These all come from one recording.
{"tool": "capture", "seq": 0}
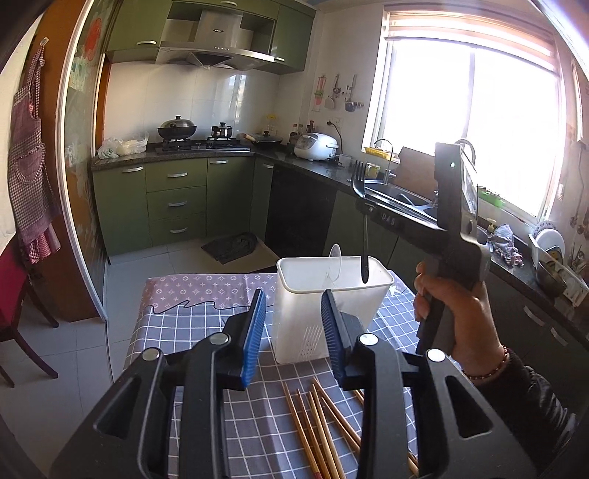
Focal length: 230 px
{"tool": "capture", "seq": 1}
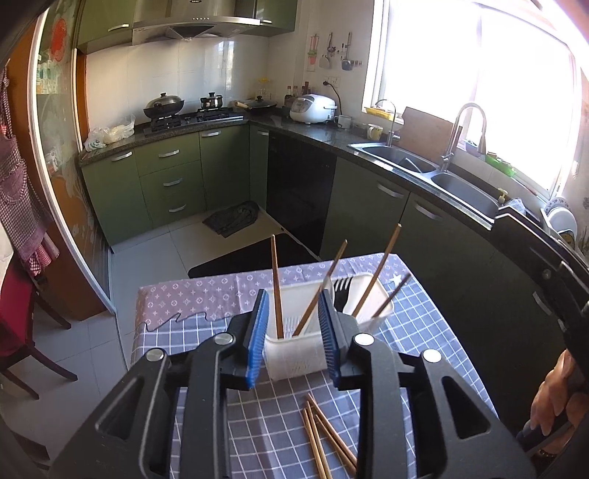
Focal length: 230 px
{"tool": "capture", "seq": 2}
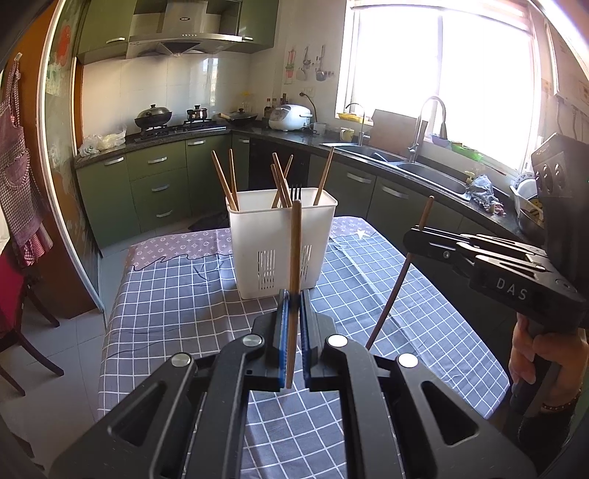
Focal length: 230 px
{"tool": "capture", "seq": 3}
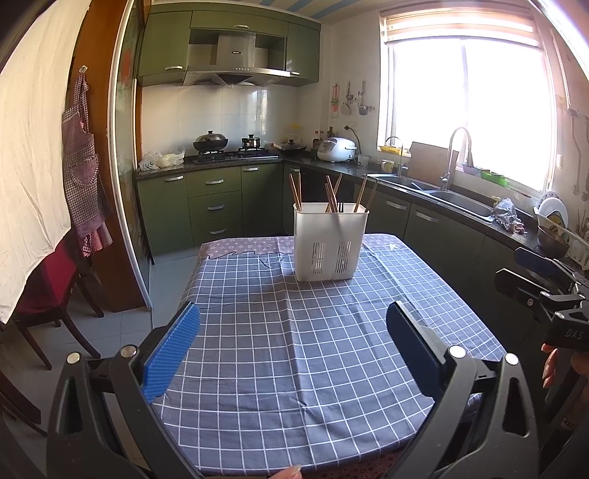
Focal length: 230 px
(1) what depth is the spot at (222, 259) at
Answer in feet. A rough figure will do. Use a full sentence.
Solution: The range from the camera to the spot at (222, 259) is 2 ft.
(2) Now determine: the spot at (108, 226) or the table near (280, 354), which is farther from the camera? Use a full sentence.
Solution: From the camera's viewpoint, the farther of the spot at (108, 226) and the table near (280, 354) is the spot at (108, 226).
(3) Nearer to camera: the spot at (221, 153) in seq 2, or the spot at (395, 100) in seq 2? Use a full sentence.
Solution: Comparing the spot at (221, 153) in seq 2 and the spot at (395, 100) in seq 2, the smaller distance from the camera belongs to the spot at (395, 100) in seq 2.
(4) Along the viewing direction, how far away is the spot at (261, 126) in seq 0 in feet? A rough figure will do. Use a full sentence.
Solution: The spot at (261, 126) in seq 0 is at a depth of 7 ft.
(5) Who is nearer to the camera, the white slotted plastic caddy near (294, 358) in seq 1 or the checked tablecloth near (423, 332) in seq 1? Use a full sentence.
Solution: For the white slotted plastic caddy near (294, 358) in seq 1 versus the checked tablecloth near (423, 332) in seq 1, closer to the camera is the white slotted plastic caddy.
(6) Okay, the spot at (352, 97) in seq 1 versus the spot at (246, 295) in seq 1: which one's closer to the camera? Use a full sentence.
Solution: Of the two, the spot at (352, 97) in seq 1 and the spot at (246, 295) in seq 1, the one nearest the camera is the spot at (246, 295) in seq 1.
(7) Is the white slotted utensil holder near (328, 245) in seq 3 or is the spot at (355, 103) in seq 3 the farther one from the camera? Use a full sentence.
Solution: From the camera's viewpoint, the farther of the white slotted utensil holder near (328, 245) in seq 3 and the spot at (355, 103) in seq 3 is the spot at (355, 103) in seq 3.
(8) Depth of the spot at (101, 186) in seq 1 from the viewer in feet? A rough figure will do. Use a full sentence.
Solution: The depth of the spot at (101, 186) in seq 1 is 3 ft.
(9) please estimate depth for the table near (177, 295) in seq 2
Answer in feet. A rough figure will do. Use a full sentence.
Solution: Seen from the camera, the table near (177, 295) in seq 2 lies at a depth of 1 ft.
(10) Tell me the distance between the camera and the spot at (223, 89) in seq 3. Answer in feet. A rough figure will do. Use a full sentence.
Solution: The depth of the spot at (223, 89) in seq 3 is 6 ft.
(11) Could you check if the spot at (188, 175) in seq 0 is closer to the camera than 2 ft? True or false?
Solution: False.
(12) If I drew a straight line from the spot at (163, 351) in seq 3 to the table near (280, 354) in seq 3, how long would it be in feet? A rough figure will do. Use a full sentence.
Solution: The distance from the spot at (163, 351) in seq 3 to the table near (280, 354) in seq 3 is 1 ft.
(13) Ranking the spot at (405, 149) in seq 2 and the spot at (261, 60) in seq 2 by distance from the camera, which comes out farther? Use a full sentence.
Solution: Comparing the spot at (405, 149) in seq 2 with the spot at (261, 60) in seq 2, the object at greater depth is the spot at (261, 60) in seq 2.
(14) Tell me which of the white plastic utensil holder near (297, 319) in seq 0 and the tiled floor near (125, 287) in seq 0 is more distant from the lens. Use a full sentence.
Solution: Comparing the white plastic utensil holder near (297, 319) in seq 0 with the tiled floor near (125, 287) in seq 0, the object at greater depth is the tiled floor.
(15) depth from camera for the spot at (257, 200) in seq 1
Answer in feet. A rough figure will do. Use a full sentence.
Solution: Along the camera's viewing axis, the spot at (257, 200) in seq 1 is 6 ft out.
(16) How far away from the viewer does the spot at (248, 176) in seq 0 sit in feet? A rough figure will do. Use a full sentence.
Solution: From where the picture was taken, the spot at (248, 176) in seq 0 is about 6 ft away.
